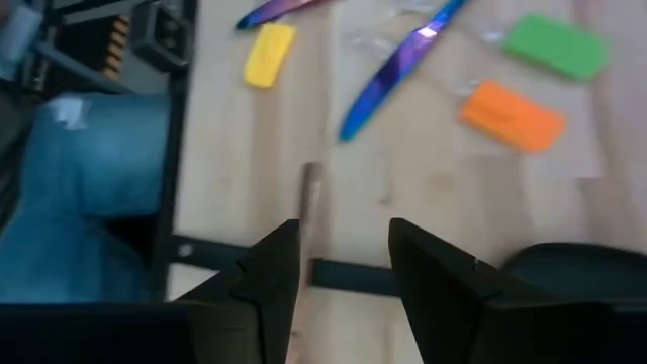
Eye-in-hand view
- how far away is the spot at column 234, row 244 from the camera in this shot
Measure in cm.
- 26.7 cm
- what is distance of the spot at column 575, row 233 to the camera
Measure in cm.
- 20.3 cm
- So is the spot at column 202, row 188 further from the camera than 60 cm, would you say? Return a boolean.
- false
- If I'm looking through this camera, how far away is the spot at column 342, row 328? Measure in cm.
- 23.1 cm
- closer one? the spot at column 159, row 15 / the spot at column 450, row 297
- the spot at column 450, row 297
